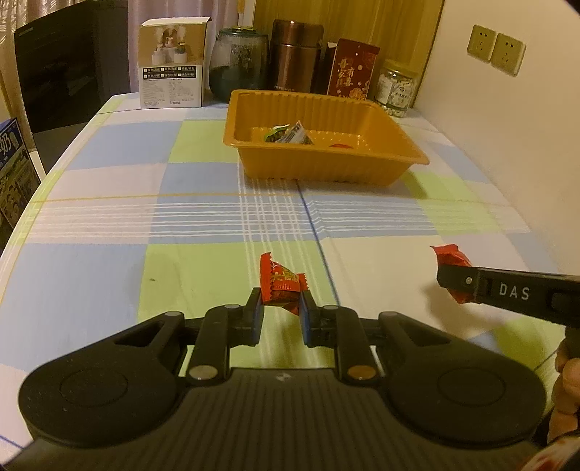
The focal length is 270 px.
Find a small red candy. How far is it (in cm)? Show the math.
Position in the image: (281, 281)
Opposite edges: (259, 276), (306, 289)
Span in pixels = √((306 - 259)² + (289 - 276)²) = 49 px
Physical span ≈ 2.8 cm
Depth = focal length · physical span / span in pixels = 270 · 2.8 / 49 = 15.4 cm
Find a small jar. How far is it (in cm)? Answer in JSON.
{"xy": [397, 92], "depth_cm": 57.4}
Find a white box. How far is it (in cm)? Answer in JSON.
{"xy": [172, 63], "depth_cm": 41.8}
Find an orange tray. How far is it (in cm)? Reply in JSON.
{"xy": [363, 170], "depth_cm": 34.3}
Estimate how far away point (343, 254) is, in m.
0.279
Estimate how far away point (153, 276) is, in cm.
22.6
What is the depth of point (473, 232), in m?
0.338
